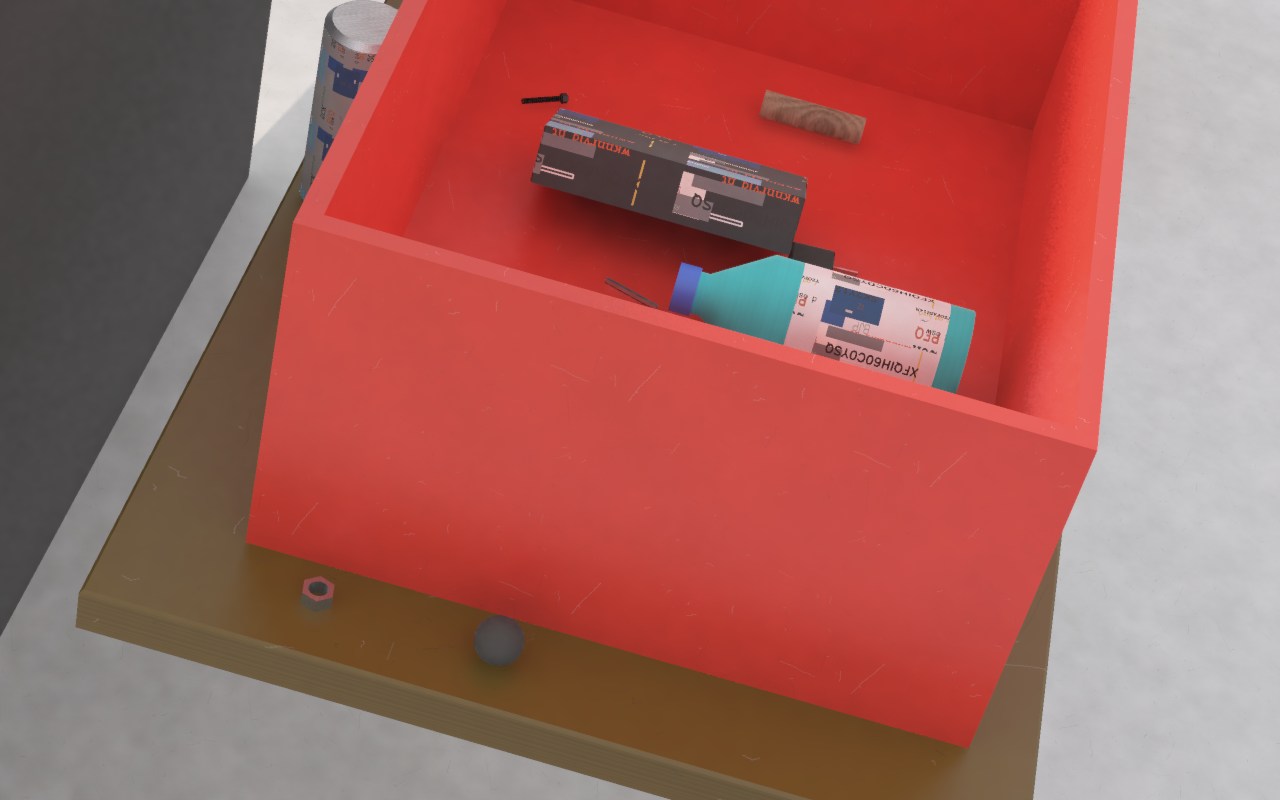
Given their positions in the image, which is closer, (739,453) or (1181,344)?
(739,453)

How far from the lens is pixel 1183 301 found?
2.892 meters

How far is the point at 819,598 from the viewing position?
137.4cm

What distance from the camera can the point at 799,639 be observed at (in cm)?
139.6

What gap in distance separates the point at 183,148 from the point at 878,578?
3.904 feet

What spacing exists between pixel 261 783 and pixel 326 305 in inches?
36.44

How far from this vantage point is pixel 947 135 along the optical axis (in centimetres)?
184.1

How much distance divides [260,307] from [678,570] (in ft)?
1.111

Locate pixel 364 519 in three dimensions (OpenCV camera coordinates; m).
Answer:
(-0.144, 0.062, 1.400)

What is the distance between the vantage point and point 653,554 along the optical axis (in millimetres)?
1377

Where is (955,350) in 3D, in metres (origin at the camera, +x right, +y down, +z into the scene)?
(0.184, -0.029, 1.565)

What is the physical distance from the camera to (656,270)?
5.465ft

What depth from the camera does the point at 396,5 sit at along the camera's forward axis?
5.998 ft

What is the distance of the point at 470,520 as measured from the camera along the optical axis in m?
1.386

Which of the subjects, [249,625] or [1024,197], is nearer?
[249,625]

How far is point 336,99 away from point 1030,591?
0.521 m

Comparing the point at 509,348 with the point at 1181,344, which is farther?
the point at 1181,344

